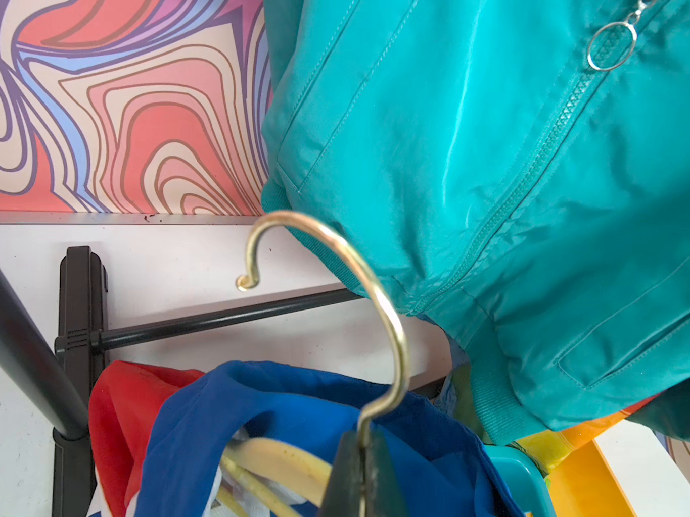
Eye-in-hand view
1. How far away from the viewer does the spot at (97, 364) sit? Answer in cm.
34.5 centimetres
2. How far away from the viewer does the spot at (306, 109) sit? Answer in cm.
17.8 centimetres
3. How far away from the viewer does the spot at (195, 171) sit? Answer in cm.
50.4 centimetres
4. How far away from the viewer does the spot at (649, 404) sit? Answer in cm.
24.3 centimetres
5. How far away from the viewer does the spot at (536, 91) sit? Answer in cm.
19.0 centimetres
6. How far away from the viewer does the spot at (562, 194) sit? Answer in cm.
21.5 centimetres
